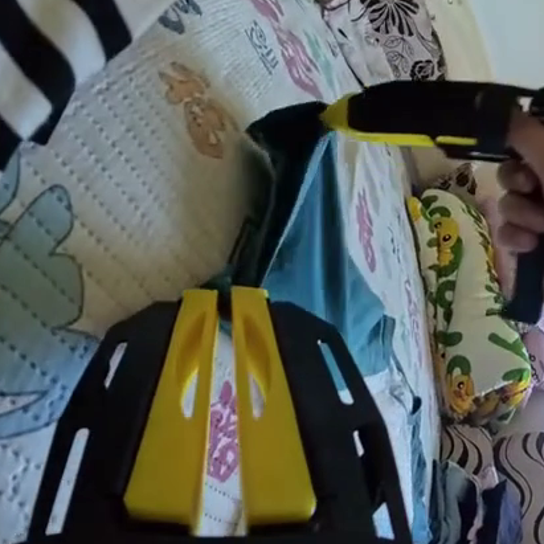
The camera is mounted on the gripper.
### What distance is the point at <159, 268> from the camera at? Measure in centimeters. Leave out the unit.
21.8

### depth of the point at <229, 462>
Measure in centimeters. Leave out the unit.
23.3

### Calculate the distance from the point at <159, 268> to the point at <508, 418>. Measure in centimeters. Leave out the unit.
214.5

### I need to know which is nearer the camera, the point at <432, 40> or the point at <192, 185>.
point at <192, 185>

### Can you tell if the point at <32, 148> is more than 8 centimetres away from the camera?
Yes.

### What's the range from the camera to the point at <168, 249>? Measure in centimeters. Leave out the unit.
22.8

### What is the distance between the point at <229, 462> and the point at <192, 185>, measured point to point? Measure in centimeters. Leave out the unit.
19.8

